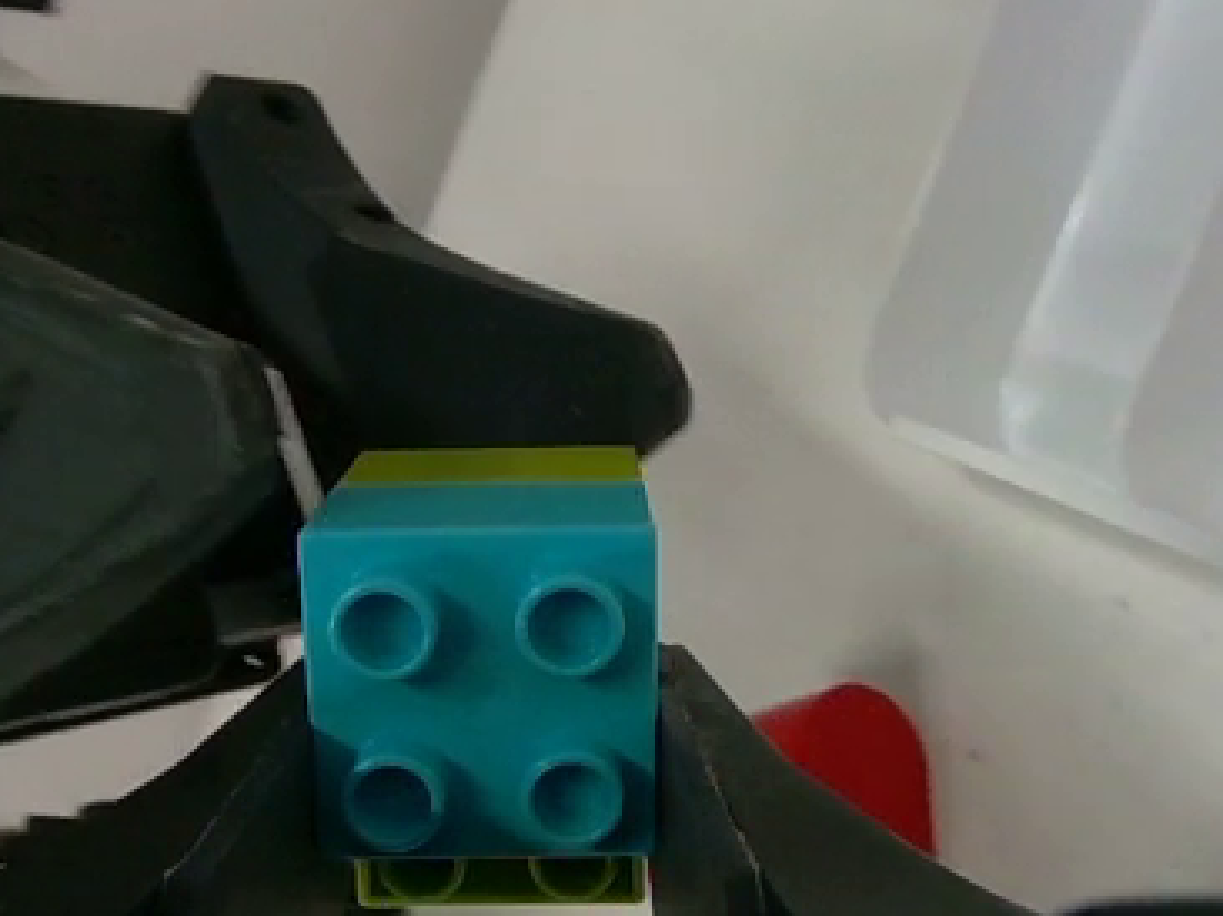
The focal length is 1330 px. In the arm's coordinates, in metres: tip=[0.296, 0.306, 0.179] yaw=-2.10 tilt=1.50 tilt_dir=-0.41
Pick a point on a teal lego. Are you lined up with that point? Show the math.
Teal lego: at (479, 580)
Spot straight below the gripper: (501, 674)
Offset right in the picture ≈ 0.026 m
Offset up in the picture ≈ -0.005 m (as if seen from straight overhead; perspective puts the point's pixel above the landing spot)
Picture right, in the arm's axes = (cos(yaw), sin(yaw)) = (cos(-2.10), sin(-2.10)) = (-0.505, -0.863)
Picture up, in the arm's axes = (-sin(yaw), cos(yaw)) = (0.863, -0.505)
Move = offset right × picture right + offset up × picture up = 0.026 × (-0.505, -0.863) + (-0.005) × (0.863, -0.505) = (-0.017, -0.020) m
Goal = tip + move = (0.296, 0.306) + (-0.017, -0.020) = (0.279, 0.286) m
Distance to move = √((-0.017)² + (-0.020)²) = 0.026 m
Lined up (within 0.02 m)? 0.026 ≥ 0.02, so no
